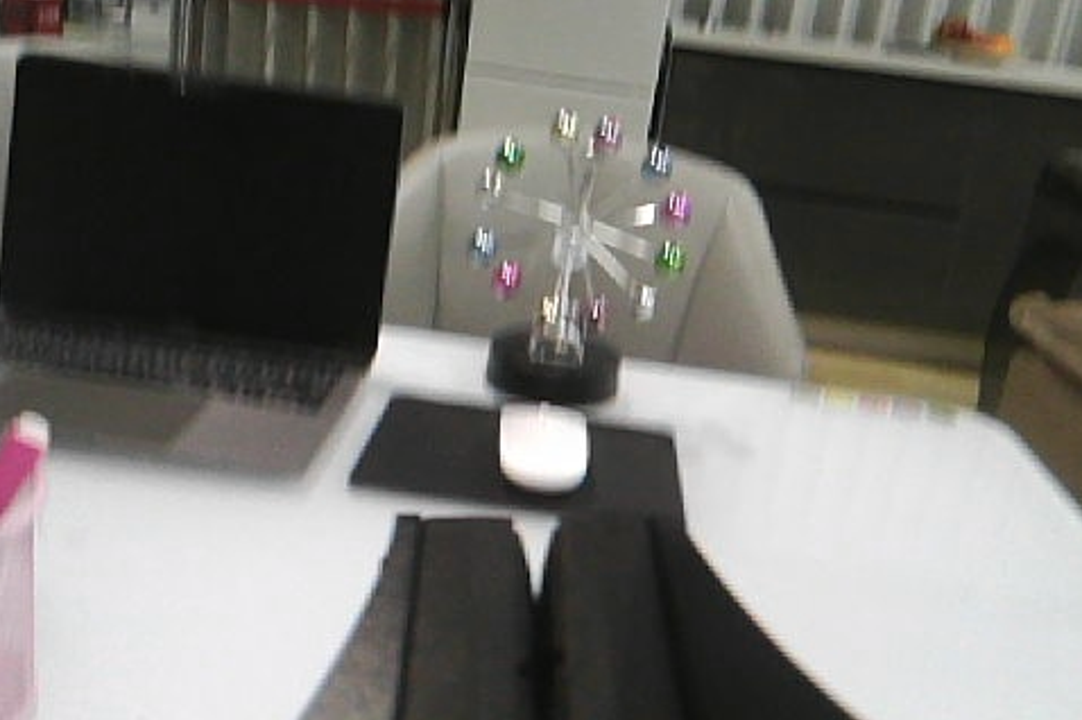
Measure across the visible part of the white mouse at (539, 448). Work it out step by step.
Physical size ≈ 5.7 cm
Opposite edges: (499, 448), (587, 448)
Size in the image = 587 − 499 = 88 px
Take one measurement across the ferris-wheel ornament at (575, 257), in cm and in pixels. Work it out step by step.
Physical size ≈ 16.1 cm
Opposite edges: (470, 241), (678, 273)
Size in the image = √((678 − 470)² + (273 − 241)²) = 210 px
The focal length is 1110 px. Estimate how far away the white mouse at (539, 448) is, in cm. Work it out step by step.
Depth = focal length × physical size ÷ size in the image = 1110 × 5.7 ÷ 88 = 71.9 cm
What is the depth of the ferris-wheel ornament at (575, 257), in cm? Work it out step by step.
Depth = focal length × physical size ÷ size in the image = 1110 × 16.1 ÷ 210 = 85.1 cm
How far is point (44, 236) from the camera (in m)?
0.870
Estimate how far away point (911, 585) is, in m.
0.654
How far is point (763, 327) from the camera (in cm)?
100.9
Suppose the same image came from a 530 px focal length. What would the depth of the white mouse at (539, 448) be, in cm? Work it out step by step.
Depth = focal length × physical size ÷ size in the image = 530 × 5.7 ÷ 88 = 34.3 cm
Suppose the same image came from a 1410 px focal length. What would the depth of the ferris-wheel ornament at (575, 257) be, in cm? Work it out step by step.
Depth = focal length × physical size ÷ size in the image = 1410 × 16.1 ÷ 210 = 108.1 cm
